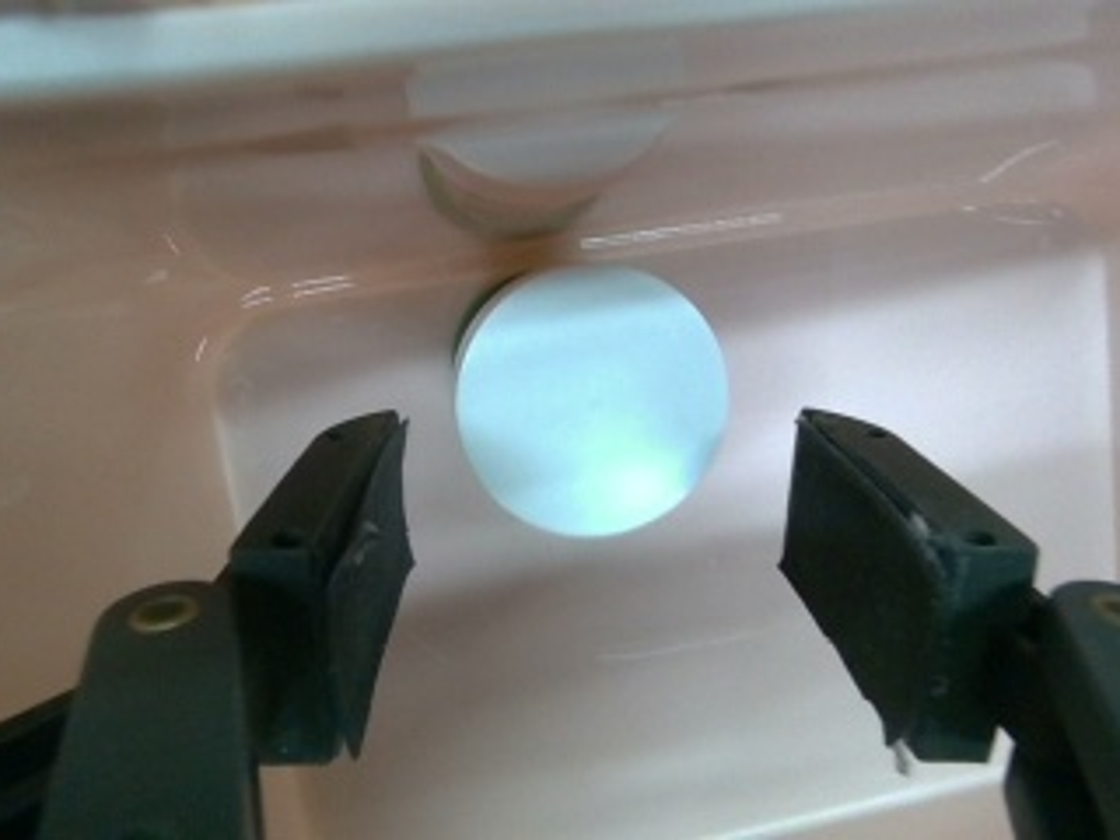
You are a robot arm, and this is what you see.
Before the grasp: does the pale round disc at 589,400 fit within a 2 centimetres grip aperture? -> no
